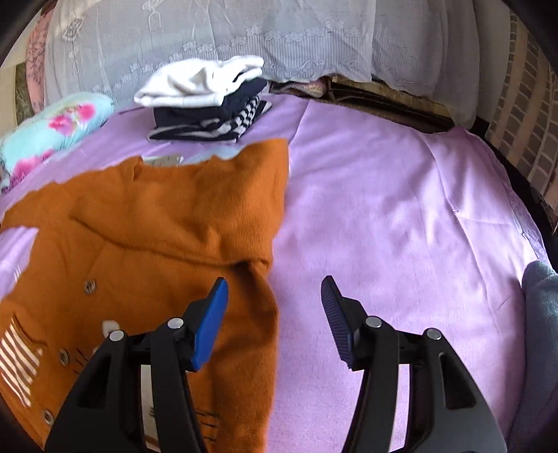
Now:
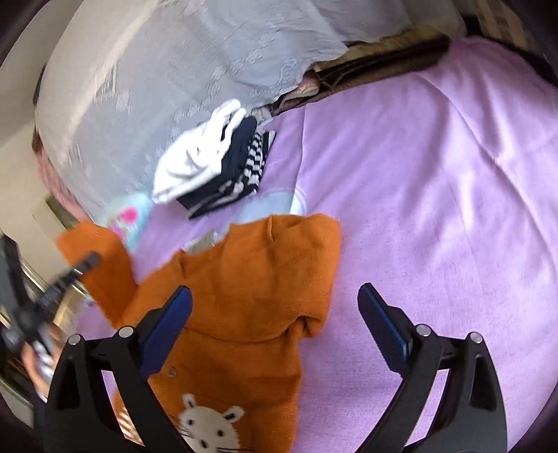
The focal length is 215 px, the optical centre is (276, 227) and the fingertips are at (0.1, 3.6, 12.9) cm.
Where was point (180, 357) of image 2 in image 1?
[104, 269]
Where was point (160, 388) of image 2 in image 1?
[65, 306]
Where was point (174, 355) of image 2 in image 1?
[95, 265]
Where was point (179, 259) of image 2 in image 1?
[135, 166]
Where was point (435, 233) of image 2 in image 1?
[405, 234]
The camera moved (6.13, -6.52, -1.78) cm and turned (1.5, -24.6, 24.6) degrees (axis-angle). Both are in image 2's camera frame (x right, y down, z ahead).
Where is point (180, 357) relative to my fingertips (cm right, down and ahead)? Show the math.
In image 1: (104, 269)
Lens distortion: large, but it mostly cancels out here
Without the rotation = (104, 269) rotated by (-1.5, 24.6, -24.6) degrees = (246, 305)
Disparity in x = 246 − 180 = 66 px
Pixels from centre = 246 − 276 = -30 px
Depth = (focal length × move right − pixels from centre × move ahead) / disparity = (215 × 6.13 − (-30) × (-1.78)) / 66 = (1317.95 − 53.4) / 66 = 1264.55 / 66 = 19.2 cm
Right of the camera ≈ -10.8 cm
Down from the camera ≈ 14.7 cm
Offset = (right, down, depth) − fingertips = (-10.8, 14.7, 19.2) − (0.1, 3.6, 12.9) = (-10.9, 11.1, 6.3) cm
If I closed now, would that point be between the fingertips? no
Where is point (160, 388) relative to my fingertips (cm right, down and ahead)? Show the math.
In image 1: (65, 306)
Lens distortion: large, but it mostly cancels out here
Without the rotation = (65, 306) rotated by (-1.5, 24.6, -24.6) degrees = (233, 342)
Disparity in x = 233 − 160 = 73 px
Pixels from centre = 233 − 276 = -43 px
Depth = (focal length × move right − pixels from centre × move ahead) / disparity = (215 × 6.13 − (-43) × (-1.78)) / 73 = (1317.95 − 76.54) / 73 = 1241.41 / 73 = 17.0 cm
Right of the camera ≈ -13.5 cm
Down from the camera ≈ 18.8 cm
Offset = (right, down, depth) − fingertips = (-13.5, 18.8, 17.0) − (0.1, 3.6, 12.9) = (-13.6, 15.2, 4.1) cm
If I closed now, would that point be between the fingertips? no
